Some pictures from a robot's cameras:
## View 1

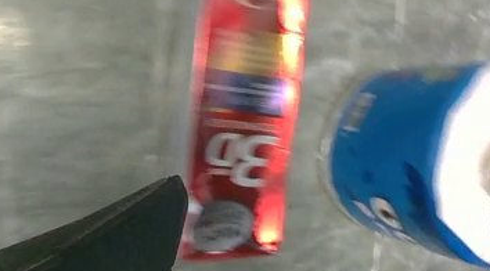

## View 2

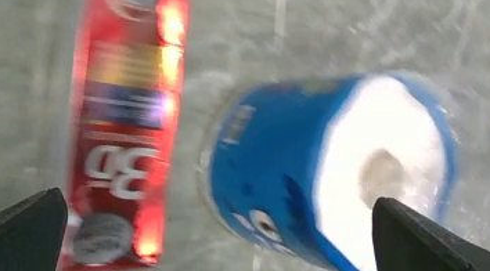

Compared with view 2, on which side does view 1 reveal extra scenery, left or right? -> left
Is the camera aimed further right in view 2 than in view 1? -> yes
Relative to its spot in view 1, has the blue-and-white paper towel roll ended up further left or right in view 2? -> left
